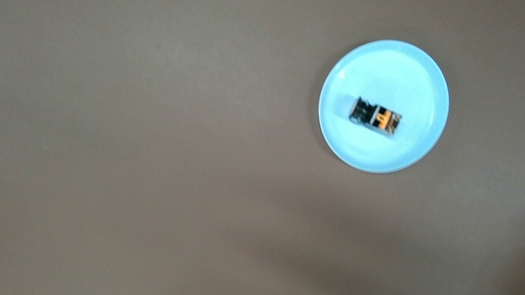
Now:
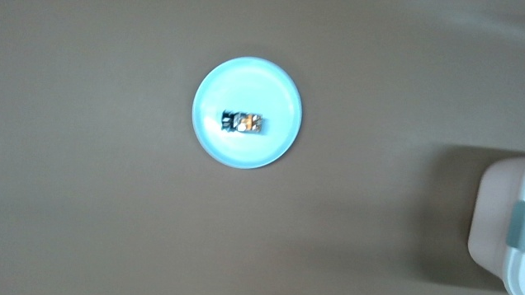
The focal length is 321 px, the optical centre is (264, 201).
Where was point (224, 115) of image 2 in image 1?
[359, 103]
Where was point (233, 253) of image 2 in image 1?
[309, 254]
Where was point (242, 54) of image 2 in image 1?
[398, 37]
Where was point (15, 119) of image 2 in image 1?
[113, 32]
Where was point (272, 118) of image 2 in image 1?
[408, 122]
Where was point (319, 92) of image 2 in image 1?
[470, 109]
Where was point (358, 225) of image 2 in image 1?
[454, 265]
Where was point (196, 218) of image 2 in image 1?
[282, 205]
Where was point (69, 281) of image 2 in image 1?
[120, 230]
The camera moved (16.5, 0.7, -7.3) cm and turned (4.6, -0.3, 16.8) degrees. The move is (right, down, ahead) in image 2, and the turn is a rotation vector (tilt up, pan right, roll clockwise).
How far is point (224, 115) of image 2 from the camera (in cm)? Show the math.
In image 1: (359, 103)
Lens distortion: small
Corrected for the turn = (359, 103) rotated by (-4.6, 0.3, -16.8) degrees = (331, 107)
Disparity in x = 331 - 224 = 107 px
Pixels from centre = 331 - 264 = 67 px
Depth = (focal length * move right - pixels from centre * move ahead) / disparity = (321 * 16.5 - 67 * (-7.3)) / 107 = (5296.5 - (-489.1)) / 107 = 5785.6 / 107 = 54.1 cm
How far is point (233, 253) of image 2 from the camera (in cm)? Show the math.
In image 1: (309, 254)
Lens distortion: small
Corrected for the turn = (309, 254) rotated by (-4.6, 0.3, -16.8) degrees = (329, 265)
Disparity in x = 329 - 233 = 96 px
Pixels from centre = 329 - 264 = 65 px
Depth = (focal length * move right - pixels from centre * move ahead) / disparity = (321 * 16.5 - 65 * (-7.3)) / 96 = (5296.5 - (-474.5)) / 96 = 5771 / 96 = 60.1 cm
